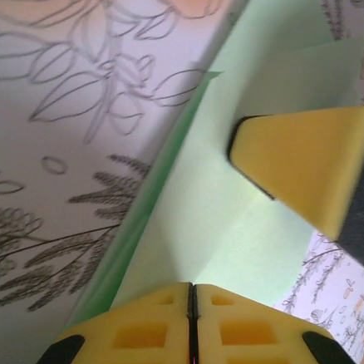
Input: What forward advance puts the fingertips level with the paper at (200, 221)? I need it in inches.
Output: 0.7 inches
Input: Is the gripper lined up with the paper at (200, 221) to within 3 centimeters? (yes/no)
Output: yes
